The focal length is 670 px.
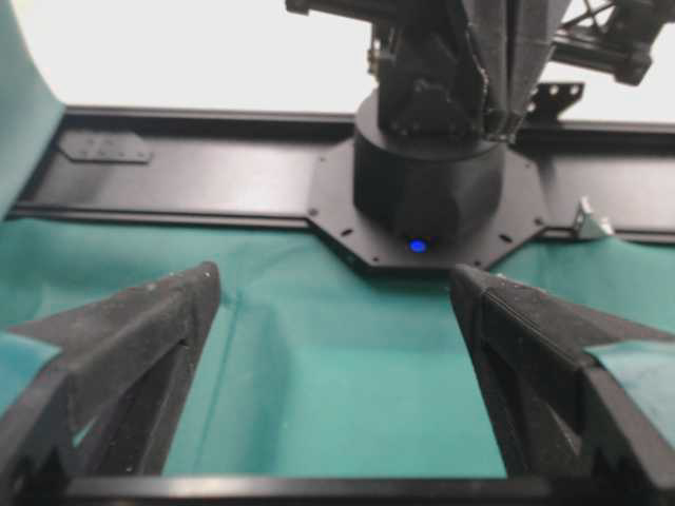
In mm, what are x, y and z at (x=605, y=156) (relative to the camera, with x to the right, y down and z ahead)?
(271, -90, 650)

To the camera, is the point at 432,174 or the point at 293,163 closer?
the point at 432,174

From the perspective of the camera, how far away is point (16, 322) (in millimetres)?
518

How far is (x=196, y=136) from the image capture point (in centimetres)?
70.7

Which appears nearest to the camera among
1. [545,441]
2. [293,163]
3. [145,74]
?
[545,441]

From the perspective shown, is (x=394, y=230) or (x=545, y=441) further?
(x=394, y=230)

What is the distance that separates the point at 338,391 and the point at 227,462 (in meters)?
0.086

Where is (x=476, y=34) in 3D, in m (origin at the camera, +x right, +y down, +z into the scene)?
(0.046, -0.066, 0.207)

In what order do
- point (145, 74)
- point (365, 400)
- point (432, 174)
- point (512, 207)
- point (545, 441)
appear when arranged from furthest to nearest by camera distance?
1. point (145, 74)
2. point (512, 207)
3. point (432, 174)
4. point (365, 400)
5. point (545, 441)

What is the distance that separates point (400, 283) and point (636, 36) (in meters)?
0.294

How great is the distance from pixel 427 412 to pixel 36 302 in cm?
31.8

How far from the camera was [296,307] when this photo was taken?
512 millimetres

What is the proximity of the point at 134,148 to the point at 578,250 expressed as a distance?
1.459ft

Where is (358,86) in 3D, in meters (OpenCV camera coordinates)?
(0.039, -0.197, 0.817)

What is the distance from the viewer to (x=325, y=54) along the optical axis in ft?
2.944

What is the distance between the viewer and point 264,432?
1.379 feet

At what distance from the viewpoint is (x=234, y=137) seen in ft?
2.311

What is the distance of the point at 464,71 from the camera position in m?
0.217

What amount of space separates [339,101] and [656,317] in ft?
1.434

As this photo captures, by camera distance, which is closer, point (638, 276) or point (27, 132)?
point (638, 276)

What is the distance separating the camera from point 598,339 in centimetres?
9.6

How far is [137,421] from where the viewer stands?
12.3 centimetres

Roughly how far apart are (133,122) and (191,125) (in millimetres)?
66
